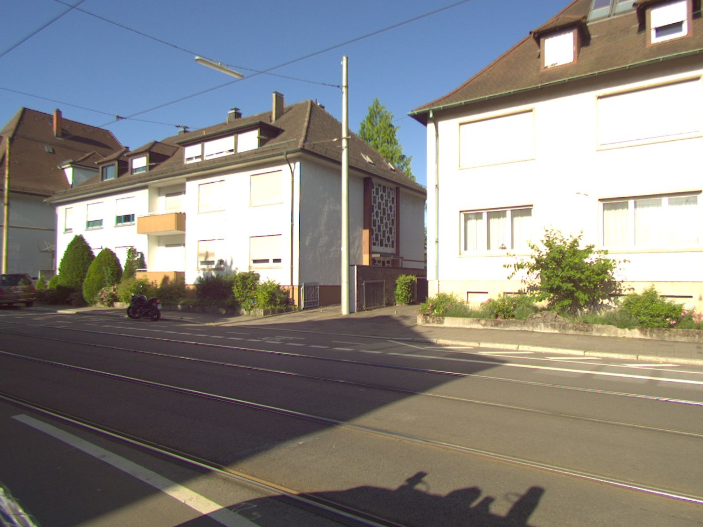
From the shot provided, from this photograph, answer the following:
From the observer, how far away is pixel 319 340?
13.0 metres

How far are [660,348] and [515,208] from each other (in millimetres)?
6406

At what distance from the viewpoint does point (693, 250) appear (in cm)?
1243

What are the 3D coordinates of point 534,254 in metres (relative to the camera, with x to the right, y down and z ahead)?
(5.97, -0.28, 14.97)

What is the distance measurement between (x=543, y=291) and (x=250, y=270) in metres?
13.7

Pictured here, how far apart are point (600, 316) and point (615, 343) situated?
2.77 metres

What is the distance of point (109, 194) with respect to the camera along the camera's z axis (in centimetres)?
2975

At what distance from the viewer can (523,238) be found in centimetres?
1567

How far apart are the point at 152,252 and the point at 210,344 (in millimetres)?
18725

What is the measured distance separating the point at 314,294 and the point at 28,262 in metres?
30.8

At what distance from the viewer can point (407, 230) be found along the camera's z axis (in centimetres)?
2935

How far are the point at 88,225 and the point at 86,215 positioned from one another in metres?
0.68

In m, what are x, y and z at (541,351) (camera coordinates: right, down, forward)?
(4.35, 1.96, 10.47)

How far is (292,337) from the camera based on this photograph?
13.9 m

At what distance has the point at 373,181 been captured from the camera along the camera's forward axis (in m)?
25.3

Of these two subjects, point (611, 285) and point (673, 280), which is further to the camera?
point (611, 285)

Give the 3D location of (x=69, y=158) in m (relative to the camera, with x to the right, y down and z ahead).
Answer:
(-27.09, -9.80, 45.81)

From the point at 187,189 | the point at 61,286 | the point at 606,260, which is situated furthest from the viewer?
the point at 61,286

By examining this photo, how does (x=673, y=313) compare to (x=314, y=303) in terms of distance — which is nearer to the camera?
(x=673, y=313)

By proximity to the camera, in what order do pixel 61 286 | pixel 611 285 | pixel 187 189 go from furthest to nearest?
pixel 61 286, pixel 187 189, pixel 611 285

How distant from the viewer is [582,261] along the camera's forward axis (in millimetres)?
12858

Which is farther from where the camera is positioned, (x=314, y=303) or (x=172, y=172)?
(x=172, y=172)

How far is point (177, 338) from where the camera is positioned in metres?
13.2
